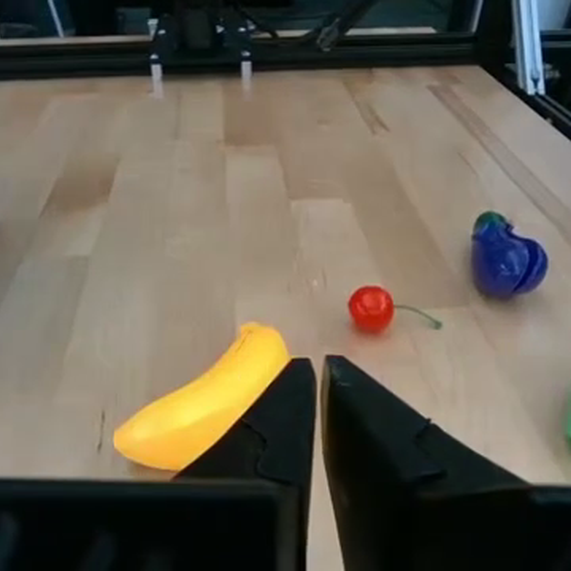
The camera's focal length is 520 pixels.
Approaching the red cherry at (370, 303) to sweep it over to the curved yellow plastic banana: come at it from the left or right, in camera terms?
right
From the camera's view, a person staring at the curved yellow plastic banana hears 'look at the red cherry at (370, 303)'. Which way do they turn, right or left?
right
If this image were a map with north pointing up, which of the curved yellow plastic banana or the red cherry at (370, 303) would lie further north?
the red cherry
